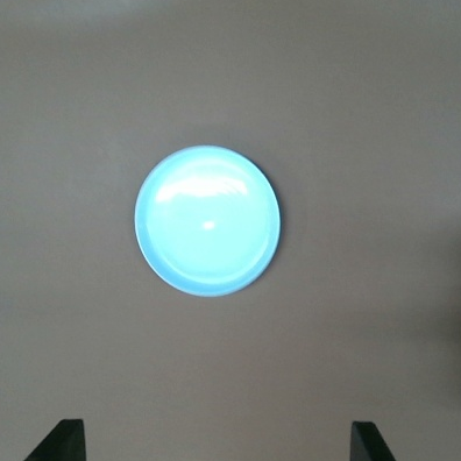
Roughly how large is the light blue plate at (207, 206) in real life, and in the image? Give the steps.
Physical span ≈ 18.8 cm
Edge pixels: (207, 146), (207, 296)
Span in the image = 296 - 146 = 150 px
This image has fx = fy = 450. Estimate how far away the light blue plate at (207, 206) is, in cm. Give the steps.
Depth = focal length · physical span / span in the image = 450 · 18.8 / 150 = 56.4 cm
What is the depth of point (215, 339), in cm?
60.3
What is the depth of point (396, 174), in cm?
54.1
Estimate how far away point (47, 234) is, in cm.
61.5
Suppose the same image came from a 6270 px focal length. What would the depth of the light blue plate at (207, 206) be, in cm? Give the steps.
Depth = focal length · physical span / span in the image = 6270 · 18.8 / 150 = 785.8 cm
